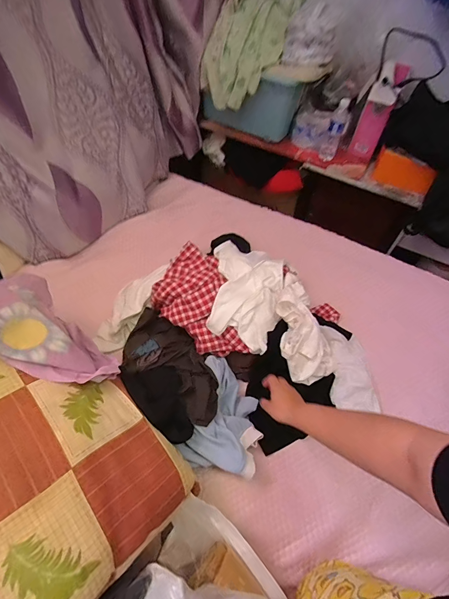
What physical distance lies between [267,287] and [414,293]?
1.660 ft

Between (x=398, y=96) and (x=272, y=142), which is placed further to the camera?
(x=272, y=142)

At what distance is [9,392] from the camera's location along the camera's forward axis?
0.553 m

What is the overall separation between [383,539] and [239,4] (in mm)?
1651

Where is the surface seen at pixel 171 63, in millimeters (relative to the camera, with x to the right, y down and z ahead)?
(-206, -912, 1247)

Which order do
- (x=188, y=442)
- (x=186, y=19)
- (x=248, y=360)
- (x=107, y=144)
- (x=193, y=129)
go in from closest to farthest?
(x=188, y=442) < (x=248, y=360) < (x=107, y=144) < (x=186, y=19) < (x=193, y=129)

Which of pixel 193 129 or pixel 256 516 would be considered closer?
pixel 256 516

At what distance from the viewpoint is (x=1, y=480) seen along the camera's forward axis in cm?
47.4

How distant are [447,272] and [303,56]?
1.019 m

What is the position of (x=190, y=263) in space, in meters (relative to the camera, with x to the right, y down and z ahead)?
(-0.090, -0.095, 0.854)

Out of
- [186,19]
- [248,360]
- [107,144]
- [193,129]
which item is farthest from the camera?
[193,129]

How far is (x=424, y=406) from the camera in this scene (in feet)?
2.868

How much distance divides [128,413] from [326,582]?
472mm

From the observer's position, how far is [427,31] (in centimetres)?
110.2

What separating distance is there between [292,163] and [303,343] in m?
0.883

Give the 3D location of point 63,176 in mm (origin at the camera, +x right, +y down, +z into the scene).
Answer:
(-469, -359, 940)

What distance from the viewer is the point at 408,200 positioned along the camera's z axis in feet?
3.952

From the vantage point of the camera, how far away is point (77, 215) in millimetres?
998

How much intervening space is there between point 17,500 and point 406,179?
4.747 feet

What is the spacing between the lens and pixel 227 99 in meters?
1.232

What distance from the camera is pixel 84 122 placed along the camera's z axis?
0.976 m

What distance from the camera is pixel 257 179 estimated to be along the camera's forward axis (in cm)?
147.7

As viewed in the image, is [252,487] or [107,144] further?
[107,144]
